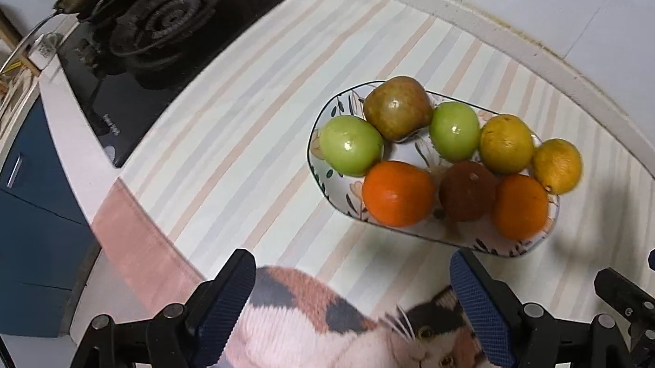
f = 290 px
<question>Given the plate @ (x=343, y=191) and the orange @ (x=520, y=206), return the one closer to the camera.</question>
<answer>The orange.</answer>
